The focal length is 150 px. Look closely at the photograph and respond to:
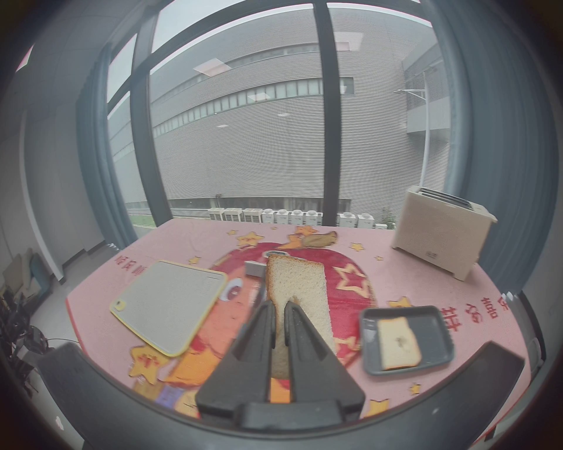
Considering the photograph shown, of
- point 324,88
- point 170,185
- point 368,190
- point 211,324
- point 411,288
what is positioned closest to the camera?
point 211,324

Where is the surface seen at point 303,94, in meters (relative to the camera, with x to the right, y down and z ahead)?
(0.117, -0.694, 0.645)

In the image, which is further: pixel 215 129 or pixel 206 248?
pixel 215 129

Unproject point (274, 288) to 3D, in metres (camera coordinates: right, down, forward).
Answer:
(-0.004, 0.038, 0.088)

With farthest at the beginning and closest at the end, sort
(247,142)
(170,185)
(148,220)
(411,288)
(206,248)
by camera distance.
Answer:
(148,220) → (170,185) → (247,142) → (206,248) → (411,288)

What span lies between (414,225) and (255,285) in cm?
39.6

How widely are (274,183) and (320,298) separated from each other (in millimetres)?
899

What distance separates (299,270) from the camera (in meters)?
0.10

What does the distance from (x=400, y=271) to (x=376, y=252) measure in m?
0.08

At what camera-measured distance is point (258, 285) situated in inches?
11.64

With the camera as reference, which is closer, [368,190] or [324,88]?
[324,88]

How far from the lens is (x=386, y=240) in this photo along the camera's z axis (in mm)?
393

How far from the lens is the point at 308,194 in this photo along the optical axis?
905 mm

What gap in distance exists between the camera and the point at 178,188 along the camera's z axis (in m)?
1.17

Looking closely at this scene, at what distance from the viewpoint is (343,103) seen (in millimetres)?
592

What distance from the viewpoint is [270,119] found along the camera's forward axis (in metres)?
0.75

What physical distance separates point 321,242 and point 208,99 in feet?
3.61

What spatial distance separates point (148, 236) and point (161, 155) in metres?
0.99

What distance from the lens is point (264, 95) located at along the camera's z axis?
0.69 meters

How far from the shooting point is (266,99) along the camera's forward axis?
2.299 feet

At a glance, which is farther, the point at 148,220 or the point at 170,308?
the point at 148,220

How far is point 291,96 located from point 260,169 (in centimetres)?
46.3

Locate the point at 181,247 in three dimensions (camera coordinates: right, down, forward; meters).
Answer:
(-0.318, 0.071, 0.433)
